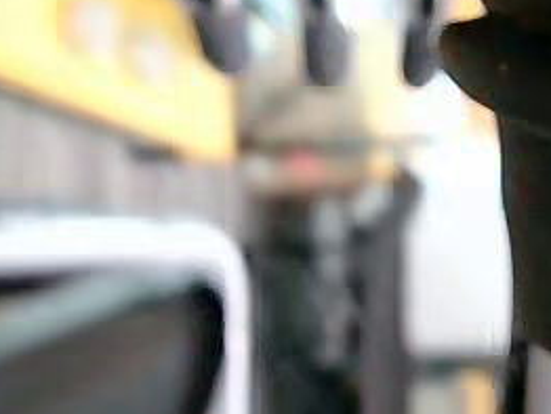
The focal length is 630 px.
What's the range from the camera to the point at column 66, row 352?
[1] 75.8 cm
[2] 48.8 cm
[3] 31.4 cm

[3] 31.4 cm

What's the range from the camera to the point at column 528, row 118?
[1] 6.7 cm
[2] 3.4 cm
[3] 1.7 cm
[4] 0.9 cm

[1] 6.7 cm

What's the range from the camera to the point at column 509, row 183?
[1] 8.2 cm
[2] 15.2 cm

[1] 8.2 cm

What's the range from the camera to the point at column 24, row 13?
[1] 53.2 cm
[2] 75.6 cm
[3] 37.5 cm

[2] 75.6 cm

